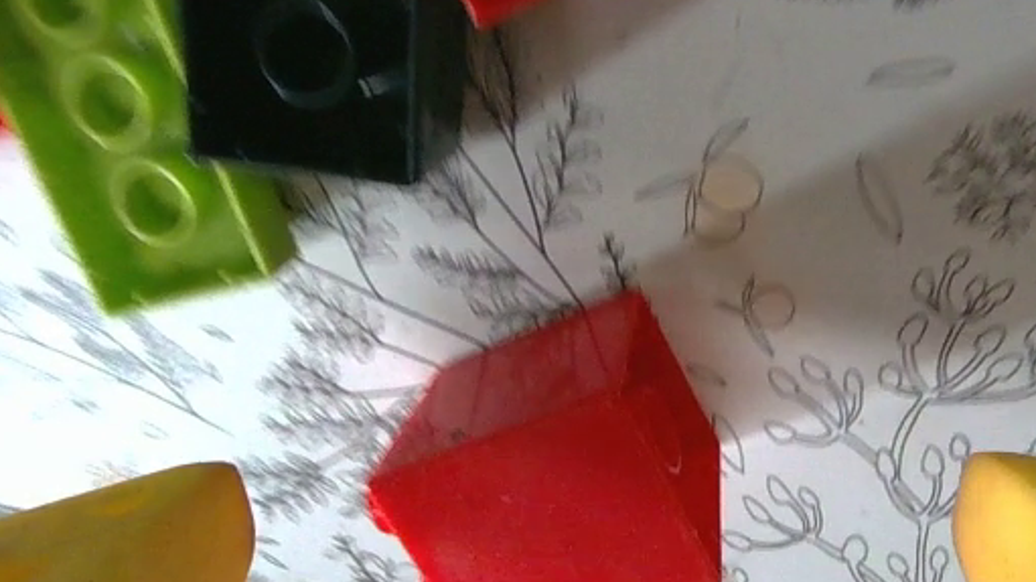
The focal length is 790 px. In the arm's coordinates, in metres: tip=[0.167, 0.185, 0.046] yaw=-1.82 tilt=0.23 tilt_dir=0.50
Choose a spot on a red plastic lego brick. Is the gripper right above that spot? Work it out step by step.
Red plastic lego brick: at (544, 485)
Going straight down, the gripper lands at: (611, 466)
Error right in the image ≈ -0.008 m
Error up in the image ≈ -0.003 m
Image right, in the arm's axes = (cos(yaw), sin(yaw)) = (cos(-1.82), sin(-1.82)) = (-0.247, -0.969)
Image up, in the arm's axes = (-sin(yaw), cos(yaw)) = (0.969, -0.247)
Move = error right × image right + error up × image up = -0.008 × (-0.247, -0.969) + (-0.003) × (0.969, -0.247) = (-0.001, 0.008) m
New position = tip + move = (0.167, 0.185) + (-0.001, 0.008) = (0.166, 0.193) m
Distance to move = √((-0.001)² + 0.008²) = 0.008 m
Lined up (within 0.02 m)? 0.008 < 0.02, so yes
